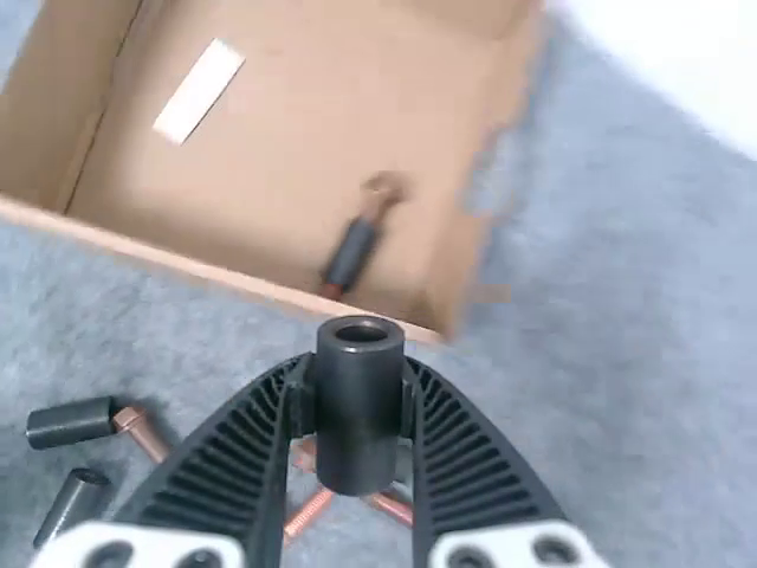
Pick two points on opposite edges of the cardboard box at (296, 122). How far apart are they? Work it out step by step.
Physical size ≈ 20.3 cm
Opposite edges: (23, 50), (470, 168)
Size in pixels = √((470 − 23)² + (168 − 50)²) = 462 px
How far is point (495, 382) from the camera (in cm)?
28.4
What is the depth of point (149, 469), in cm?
25.2
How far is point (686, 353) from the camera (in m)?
0.304
